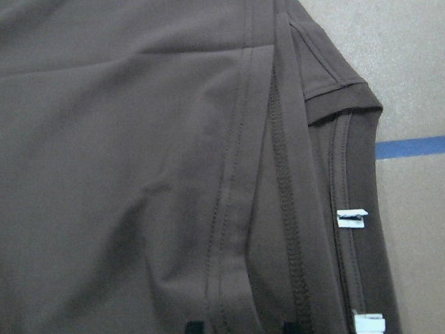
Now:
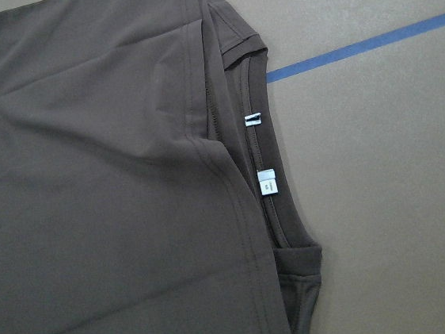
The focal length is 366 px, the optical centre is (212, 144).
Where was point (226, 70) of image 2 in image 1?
[310, 126]
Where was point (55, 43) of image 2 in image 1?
[52, 27]
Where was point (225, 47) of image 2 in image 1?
[311, 91]
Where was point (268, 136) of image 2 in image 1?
[374, 255]
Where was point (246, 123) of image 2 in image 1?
[339, 221]
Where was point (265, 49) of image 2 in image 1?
[379, 109]
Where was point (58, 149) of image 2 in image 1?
[24, 188]
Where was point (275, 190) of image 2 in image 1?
out of view
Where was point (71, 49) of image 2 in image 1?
[74, 41]
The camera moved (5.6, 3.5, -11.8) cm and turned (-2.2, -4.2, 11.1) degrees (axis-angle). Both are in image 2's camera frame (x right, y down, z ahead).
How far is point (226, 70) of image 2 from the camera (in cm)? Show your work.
Match in image 1: (310, 126)
Lens distortion: small
Corrected for the turn = (310, 126) rotated by (2.2, 4.2, -11.1) degrees = (333, 90)
Parallax in x = 333 - 226 = 107 px
Pixels from centre = 333 - 212 = 121 px
Depth = (focal length · move right - pixels from centre · move ahead) / parallax = (366 · 5.6 - 121 · (-11.8)) / 107 = (2049.6 - (-1427.8)) / 107 = 3477.4 / 107 = 32.5 cm
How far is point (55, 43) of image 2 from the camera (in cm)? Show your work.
Match in image 1: (52, 27)
Lens distortion: small
Corrected for the turn = (52, 27) rotated by (2.2, 4.2, -11.1) degrees = (61, 45)
Parallax in x = 61 - 55 = 6 px, too small to triangulate
Estimated depth ≈ 41.5 cm
